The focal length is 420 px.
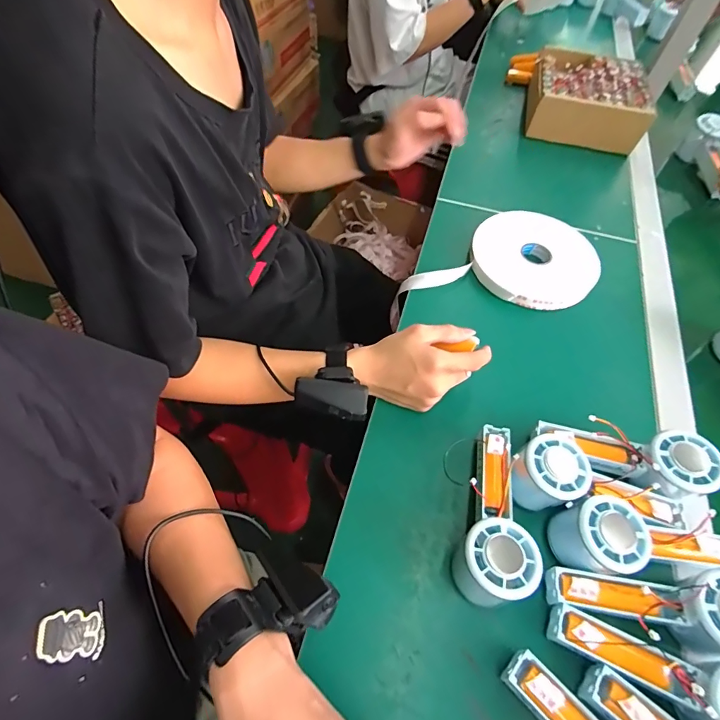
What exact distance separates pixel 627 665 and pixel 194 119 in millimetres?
541

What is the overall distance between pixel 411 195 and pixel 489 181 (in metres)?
0.549

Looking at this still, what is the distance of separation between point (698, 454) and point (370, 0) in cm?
108.4

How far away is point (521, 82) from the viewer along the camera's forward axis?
2.758 feet

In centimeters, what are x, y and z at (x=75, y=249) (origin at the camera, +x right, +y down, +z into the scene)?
(-20.8, -8.1, 30.6)

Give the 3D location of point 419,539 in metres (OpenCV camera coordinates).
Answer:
(0.055, 0.167, 0.389)

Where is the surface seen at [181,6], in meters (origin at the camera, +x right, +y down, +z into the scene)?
(-0.135, -0.268, 0.318)

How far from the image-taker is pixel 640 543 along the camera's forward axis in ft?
1.083

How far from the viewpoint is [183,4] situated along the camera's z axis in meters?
0.318

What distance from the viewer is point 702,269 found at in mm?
963

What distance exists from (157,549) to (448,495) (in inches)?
10.05

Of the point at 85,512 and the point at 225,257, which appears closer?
the point at 85,512

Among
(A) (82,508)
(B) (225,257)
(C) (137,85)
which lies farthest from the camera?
(B) (225,257)

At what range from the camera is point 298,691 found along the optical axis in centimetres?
25.6

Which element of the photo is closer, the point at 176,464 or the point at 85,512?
the point at 85,512

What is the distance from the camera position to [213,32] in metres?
0.346

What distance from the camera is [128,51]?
286mm

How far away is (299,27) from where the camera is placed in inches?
48.62

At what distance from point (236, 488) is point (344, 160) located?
0.709 m

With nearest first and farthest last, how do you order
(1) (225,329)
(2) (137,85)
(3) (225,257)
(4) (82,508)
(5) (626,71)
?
(4) (82,508) → (2) (137,85) → (3) (225,257) → (1) (225,329) → (5) (626,71)

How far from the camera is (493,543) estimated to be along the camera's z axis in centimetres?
32.8

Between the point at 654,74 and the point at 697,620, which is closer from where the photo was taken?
the point at 697,620

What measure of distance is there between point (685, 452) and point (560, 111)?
598mm
